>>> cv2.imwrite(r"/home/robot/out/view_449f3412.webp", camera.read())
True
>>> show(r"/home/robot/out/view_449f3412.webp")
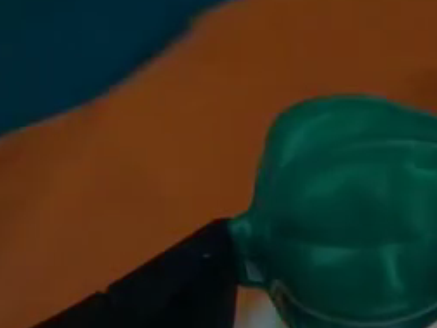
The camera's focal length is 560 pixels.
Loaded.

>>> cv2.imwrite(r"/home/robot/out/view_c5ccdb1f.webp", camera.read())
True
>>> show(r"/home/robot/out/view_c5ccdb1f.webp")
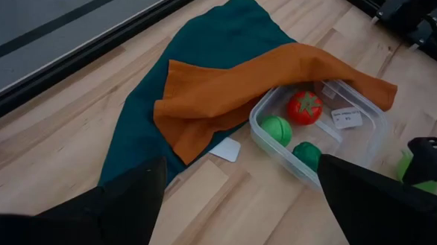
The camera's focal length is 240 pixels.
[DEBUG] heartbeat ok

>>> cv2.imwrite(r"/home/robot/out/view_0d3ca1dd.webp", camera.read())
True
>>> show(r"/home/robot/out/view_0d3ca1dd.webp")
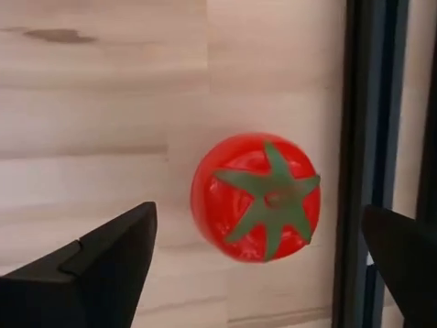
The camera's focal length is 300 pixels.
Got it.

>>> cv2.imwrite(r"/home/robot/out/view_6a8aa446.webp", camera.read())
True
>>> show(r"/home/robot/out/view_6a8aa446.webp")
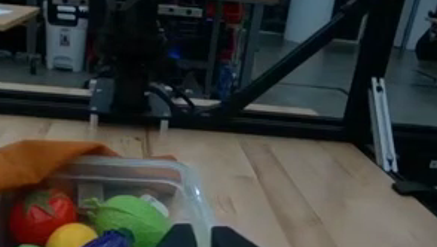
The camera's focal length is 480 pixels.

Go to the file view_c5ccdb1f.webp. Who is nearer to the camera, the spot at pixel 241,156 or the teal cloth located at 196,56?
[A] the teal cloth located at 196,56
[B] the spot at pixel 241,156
B
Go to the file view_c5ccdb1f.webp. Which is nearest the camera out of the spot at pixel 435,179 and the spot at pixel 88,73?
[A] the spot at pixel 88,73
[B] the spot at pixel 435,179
B
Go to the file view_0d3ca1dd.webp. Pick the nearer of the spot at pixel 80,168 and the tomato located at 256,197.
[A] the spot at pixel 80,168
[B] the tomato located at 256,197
B
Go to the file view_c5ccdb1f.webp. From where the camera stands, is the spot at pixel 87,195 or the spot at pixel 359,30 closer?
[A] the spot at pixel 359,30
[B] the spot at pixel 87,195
B
